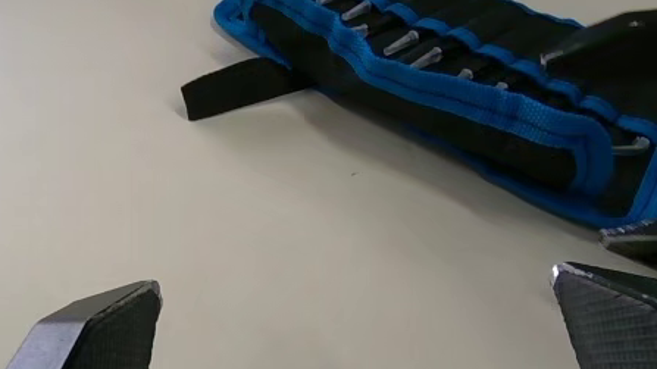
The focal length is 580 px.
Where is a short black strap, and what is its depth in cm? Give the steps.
Location: (256, 80)
Endpoints: (239, 63), (251, 103)
Size in pixels = √((251 - 239)² + (103 - 63)²) = 42 px
Real size ≈ 1.7 cm
Distance from the camera = focal length × real size / size in pixels = 580 × 1.7 / 42 = 23.5 cm
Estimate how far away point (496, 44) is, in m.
0.261
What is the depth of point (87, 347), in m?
0.070
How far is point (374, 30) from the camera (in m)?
0.255
